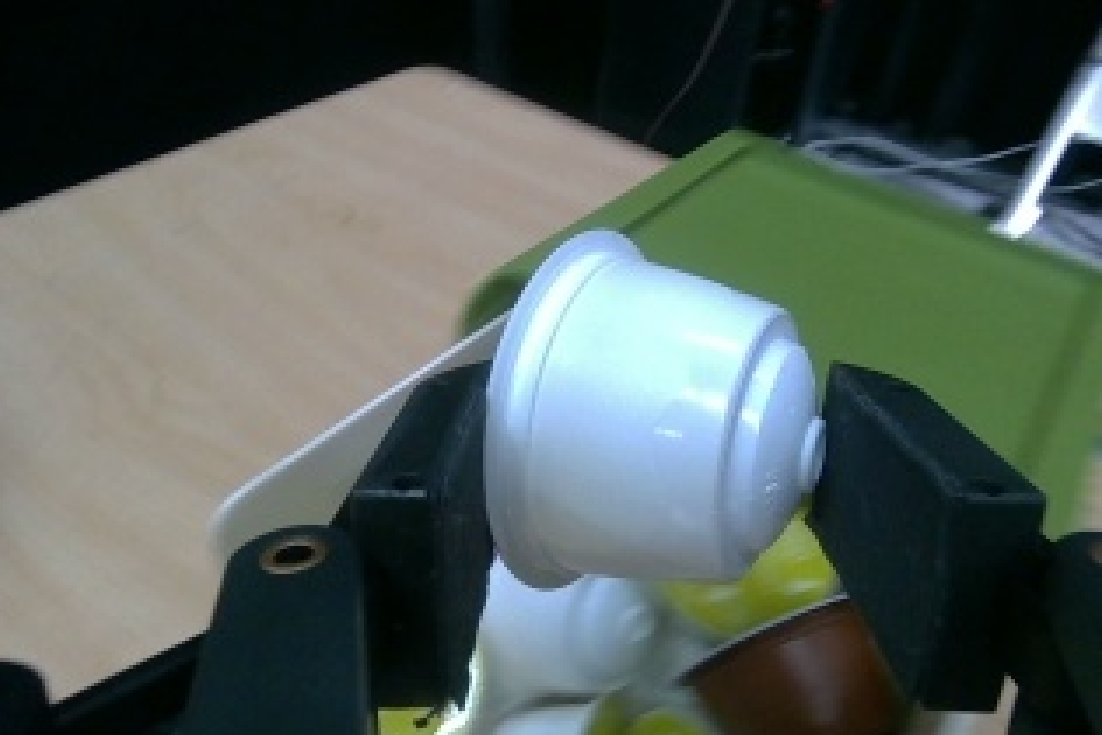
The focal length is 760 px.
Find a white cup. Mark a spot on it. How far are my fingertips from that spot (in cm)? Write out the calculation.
Where the fingertips would meet: pixel (643, 435), depth ≈ 11.2 cm
White cup: pixel (652, 425), depth ≈ 8.9 cm
Ahead = object depth - fingertip depth = 8.9 - 11.2 = -2.3 cm
Right of the fingertips ≈ -0.1 cm
Down from the fingertips ≈ -0.3 cm
Straight-line distance = sqrt(ahead^2 + right^2 + down^2) = sqrt((-2.3)^2 + (-0.1)^2 + (-0.3)^2) = 2.3 cm
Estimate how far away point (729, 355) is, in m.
0.091
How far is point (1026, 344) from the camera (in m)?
0.201
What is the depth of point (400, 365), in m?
0.353
